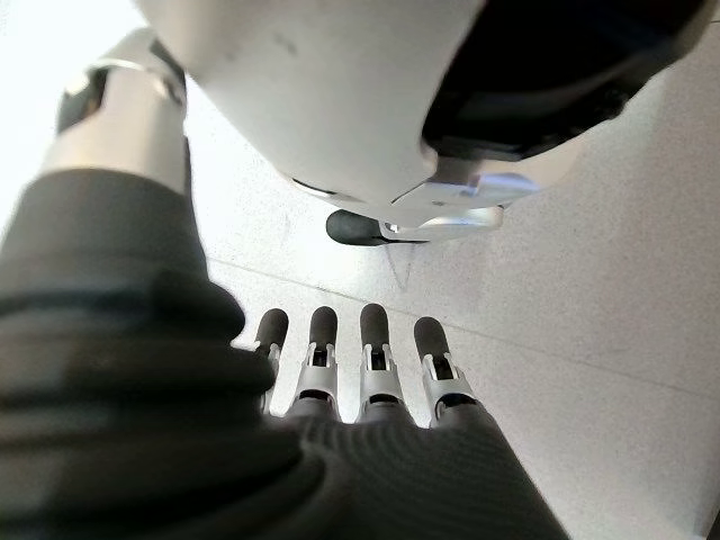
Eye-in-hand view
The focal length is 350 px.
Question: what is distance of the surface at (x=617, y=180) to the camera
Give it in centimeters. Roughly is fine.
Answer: about 31 cm

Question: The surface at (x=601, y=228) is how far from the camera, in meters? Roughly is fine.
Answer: about 0.31 m

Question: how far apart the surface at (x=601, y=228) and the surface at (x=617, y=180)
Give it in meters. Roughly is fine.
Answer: about 0.04 m

